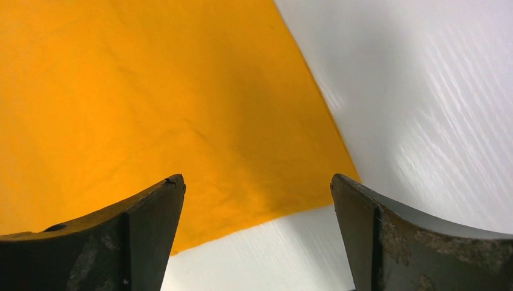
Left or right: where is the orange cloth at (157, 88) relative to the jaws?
Left
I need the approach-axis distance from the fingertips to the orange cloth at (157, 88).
11.4 centimeters
